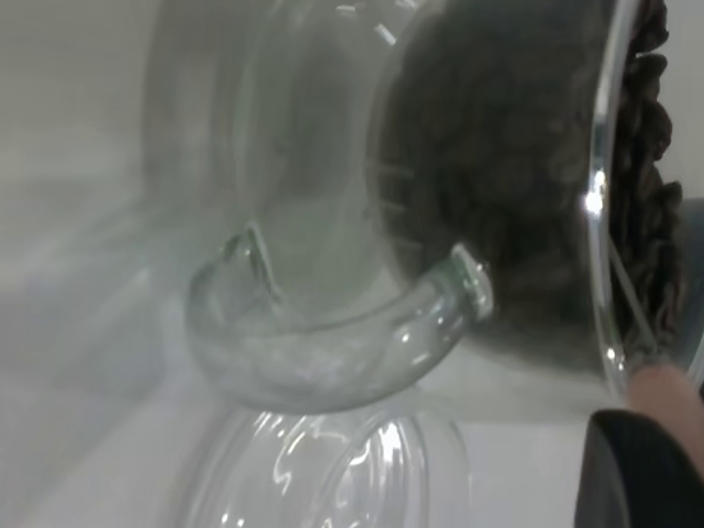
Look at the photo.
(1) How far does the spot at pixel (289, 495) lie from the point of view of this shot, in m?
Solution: 0.209 meters.
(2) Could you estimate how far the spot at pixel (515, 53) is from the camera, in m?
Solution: Its depth is about 0.139 meters.
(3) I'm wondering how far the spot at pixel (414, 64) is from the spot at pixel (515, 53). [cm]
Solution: 2.2 centimeters
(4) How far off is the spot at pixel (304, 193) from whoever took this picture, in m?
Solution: Around 0.191 meters.
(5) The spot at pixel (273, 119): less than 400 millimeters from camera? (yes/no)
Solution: Yes
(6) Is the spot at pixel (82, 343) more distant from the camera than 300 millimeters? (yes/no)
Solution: No
